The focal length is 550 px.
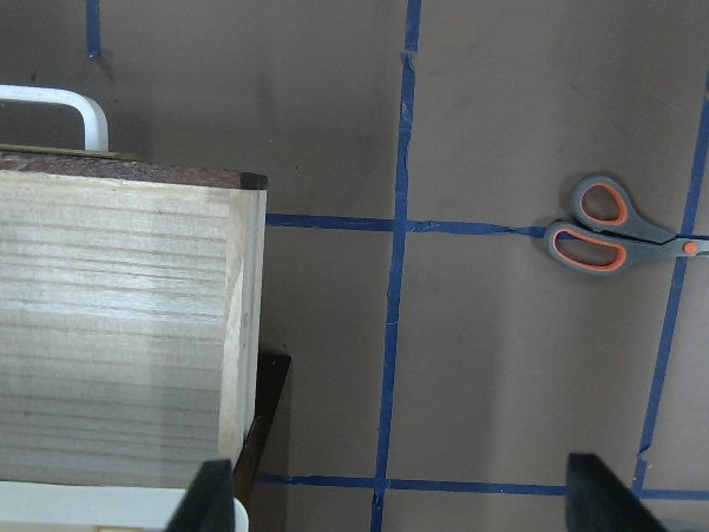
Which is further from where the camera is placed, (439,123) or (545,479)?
(545,479)

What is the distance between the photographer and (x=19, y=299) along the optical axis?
0.342 metres

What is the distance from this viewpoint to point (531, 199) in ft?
1.476

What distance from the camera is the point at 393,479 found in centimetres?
50.3

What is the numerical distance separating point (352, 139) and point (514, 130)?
0.130 meters

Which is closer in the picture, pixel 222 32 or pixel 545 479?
pixel 222 32

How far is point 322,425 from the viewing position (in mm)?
492

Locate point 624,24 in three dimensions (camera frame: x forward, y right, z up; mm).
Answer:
(421, 207, 186)

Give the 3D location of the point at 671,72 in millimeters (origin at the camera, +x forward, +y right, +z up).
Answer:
(429, 248, 152)

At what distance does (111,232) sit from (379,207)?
0.678 feet

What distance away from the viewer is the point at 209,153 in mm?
442

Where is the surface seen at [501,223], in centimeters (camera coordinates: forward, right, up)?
(45.4, 12.2, 3.5)

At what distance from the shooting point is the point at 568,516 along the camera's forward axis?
5.70 inches

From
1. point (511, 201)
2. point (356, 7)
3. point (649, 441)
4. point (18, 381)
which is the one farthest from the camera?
point (649, 441)

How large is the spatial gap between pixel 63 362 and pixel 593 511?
327 mm

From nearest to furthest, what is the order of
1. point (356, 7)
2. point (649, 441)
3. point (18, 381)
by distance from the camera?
point (18, 381)
point (356, 7)
point (649, 441)

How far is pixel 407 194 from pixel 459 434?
222mm

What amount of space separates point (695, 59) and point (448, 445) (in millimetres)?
377

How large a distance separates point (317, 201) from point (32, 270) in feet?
0.689

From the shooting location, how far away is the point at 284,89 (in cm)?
43.1

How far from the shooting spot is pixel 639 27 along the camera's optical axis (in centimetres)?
42.2

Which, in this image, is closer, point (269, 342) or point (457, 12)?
point (457, 12)

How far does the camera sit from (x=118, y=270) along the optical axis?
33.8 cm
